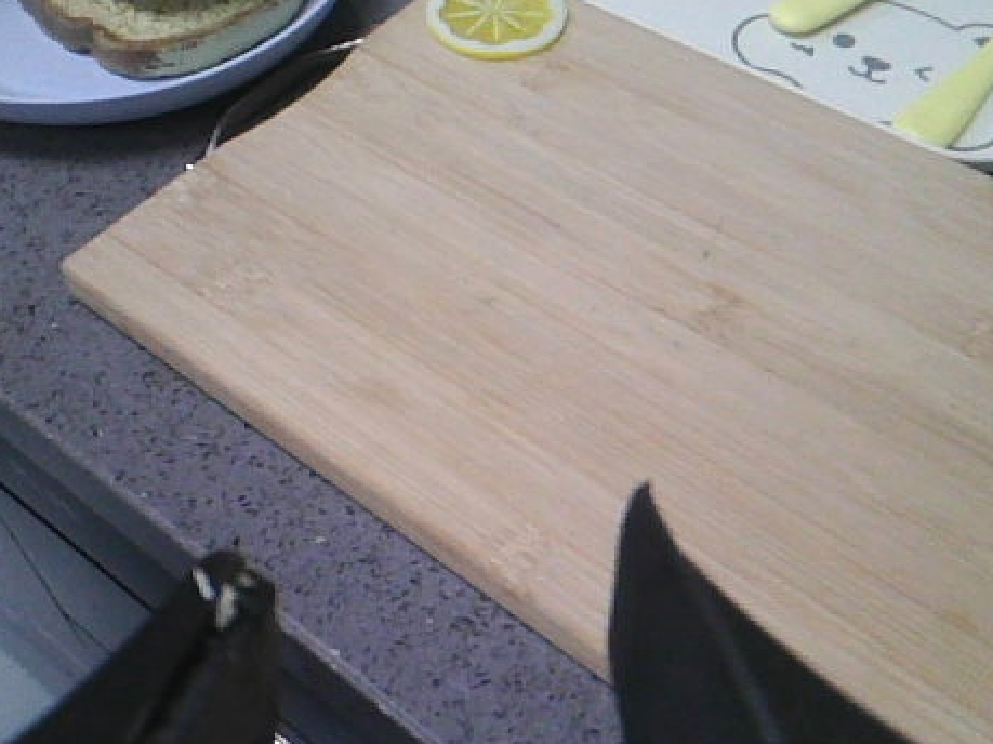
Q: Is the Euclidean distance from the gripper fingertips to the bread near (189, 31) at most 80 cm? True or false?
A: true
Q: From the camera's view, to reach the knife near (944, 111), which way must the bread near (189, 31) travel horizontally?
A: right
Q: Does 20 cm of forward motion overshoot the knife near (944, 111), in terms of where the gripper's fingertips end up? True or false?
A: false
